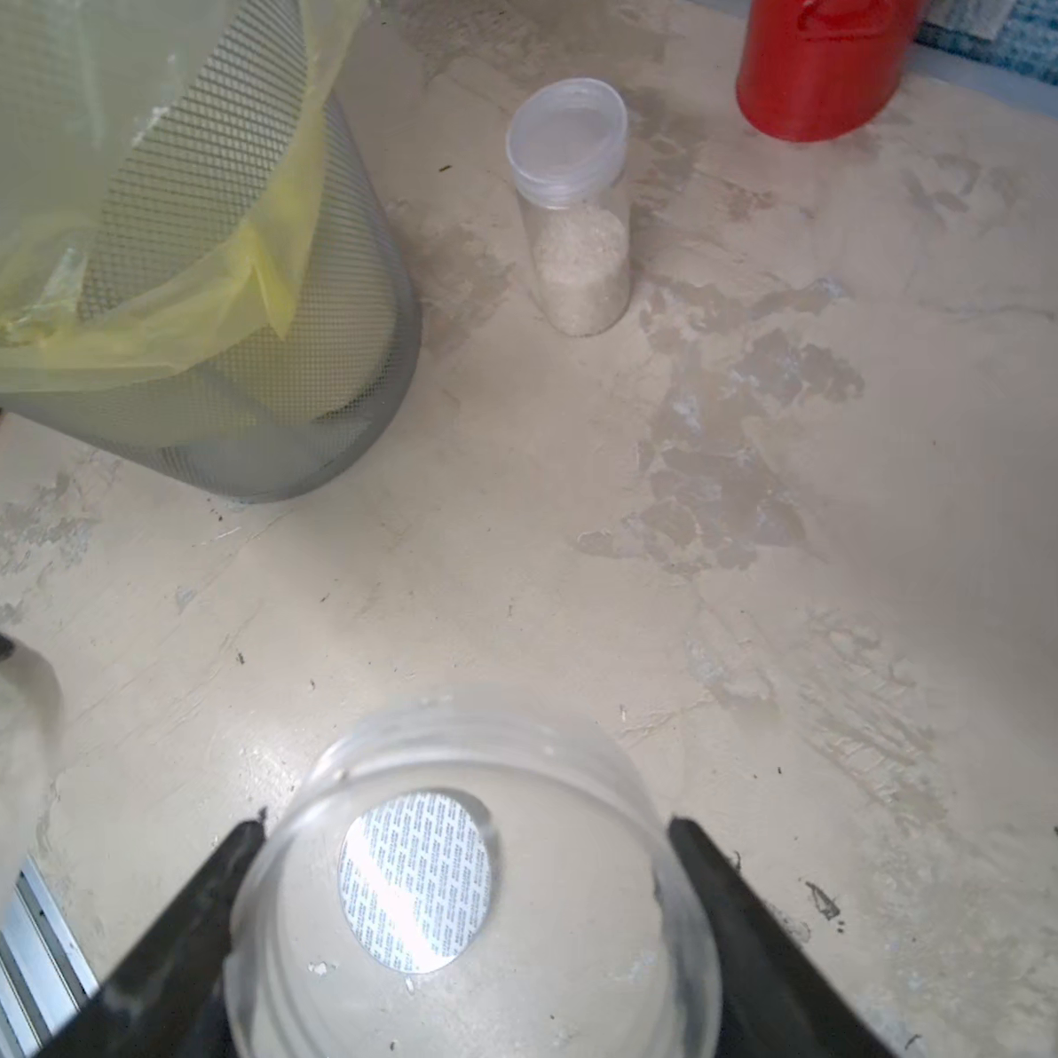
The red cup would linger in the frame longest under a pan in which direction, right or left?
right
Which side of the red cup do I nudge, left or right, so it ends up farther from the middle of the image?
left
